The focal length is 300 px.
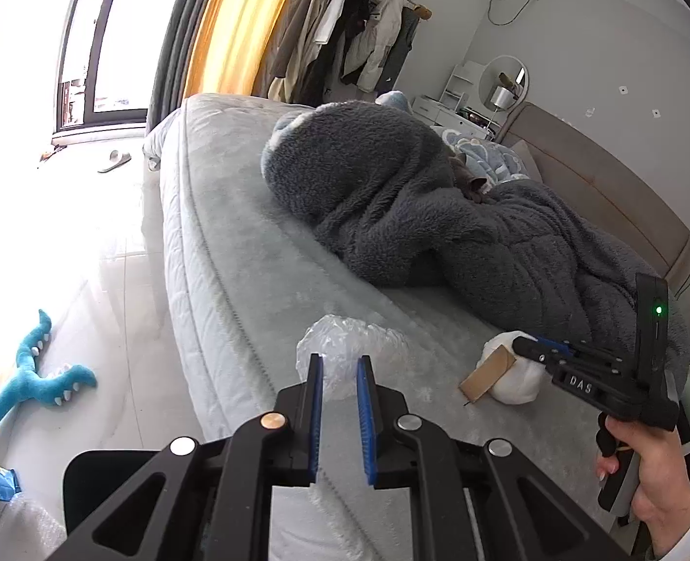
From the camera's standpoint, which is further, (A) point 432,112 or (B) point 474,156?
(A) point 432,112

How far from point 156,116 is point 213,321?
5.504 feet

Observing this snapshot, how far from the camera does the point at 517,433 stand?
0.734ft

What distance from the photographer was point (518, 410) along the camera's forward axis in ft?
0.82

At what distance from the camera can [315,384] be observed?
0.320 ft

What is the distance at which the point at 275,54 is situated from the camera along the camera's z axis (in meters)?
1.30

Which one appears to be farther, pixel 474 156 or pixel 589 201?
pixel 589 201

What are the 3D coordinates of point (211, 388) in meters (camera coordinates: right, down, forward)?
(-0.124, 0.100, 0.247)

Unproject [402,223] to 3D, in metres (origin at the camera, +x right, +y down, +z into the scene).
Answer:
(0.054, -0.053, 0.274)

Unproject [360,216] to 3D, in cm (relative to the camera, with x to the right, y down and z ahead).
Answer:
(1.6, -6.8, 31.5)

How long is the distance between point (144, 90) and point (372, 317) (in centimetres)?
220.2

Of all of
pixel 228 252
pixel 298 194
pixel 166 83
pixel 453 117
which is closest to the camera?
pixel 228 252

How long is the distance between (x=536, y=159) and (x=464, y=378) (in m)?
1.98

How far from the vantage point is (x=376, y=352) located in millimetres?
144

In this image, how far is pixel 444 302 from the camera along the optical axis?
1.198 feet

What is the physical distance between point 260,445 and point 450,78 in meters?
2.91

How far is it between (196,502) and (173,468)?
0.01 metres

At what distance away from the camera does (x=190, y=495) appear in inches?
2.01

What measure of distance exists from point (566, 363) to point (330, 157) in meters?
0.29

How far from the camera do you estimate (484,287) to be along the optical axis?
31.1 centimetres

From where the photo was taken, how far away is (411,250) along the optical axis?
28.5cm

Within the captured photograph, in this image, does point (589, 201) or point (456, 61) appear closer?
point (589, 201)

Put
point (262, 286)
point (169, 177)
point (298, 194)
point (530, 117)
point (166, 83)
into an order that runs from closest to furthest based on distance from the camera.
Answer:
point (262, 286), point (298, 194), point (169, 177), point (166, 83), point (530, 117)
